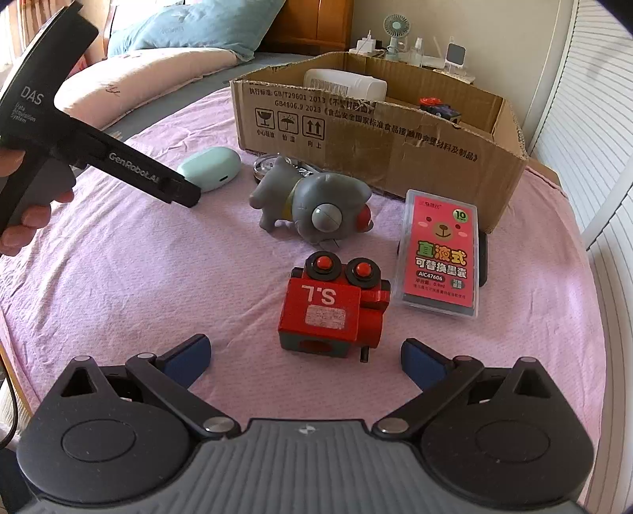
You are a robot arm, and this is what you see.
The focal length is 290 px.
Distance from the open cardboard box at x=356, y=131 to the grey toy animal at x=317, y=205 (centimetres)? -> 8.4
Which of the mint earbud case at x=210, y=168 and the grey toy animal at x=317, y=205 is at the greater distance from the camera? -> mint earbud case
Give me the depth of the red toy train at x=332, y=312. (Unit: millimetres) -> 134
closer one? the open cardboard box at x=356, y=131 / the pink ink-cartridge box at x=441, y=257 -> pink ink-cartridge box
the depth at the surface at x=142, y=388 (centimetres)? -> 7.1
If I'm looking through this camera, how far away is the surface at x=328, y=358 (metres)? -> 0.148
